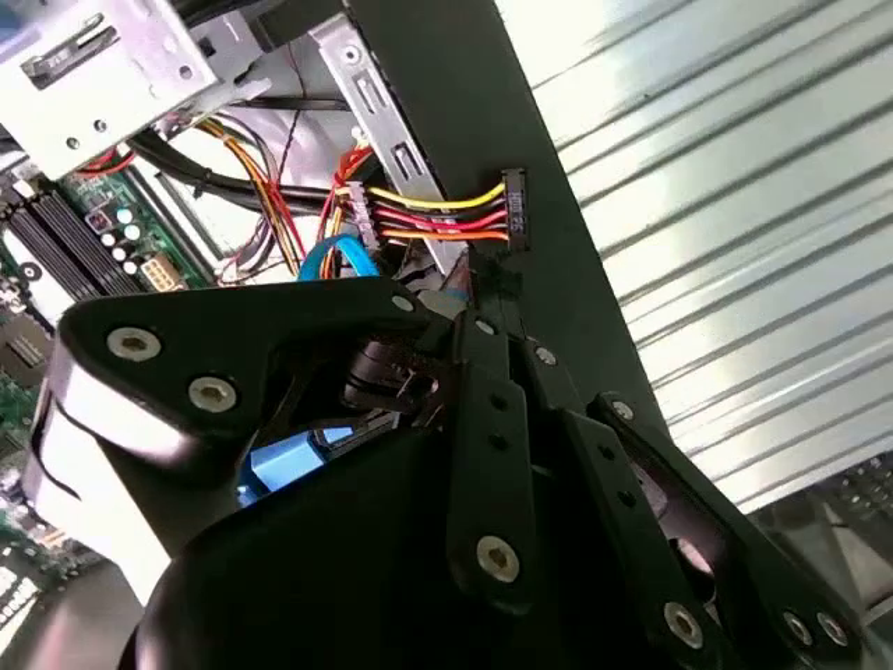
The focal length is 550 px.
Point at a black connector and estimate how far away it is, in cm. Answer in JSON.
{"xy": [512, 177], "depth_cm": 15.8}
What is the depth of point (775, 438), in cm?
44.9
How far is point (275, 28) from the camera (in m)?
0.149
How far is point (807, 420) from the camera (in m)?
0.444
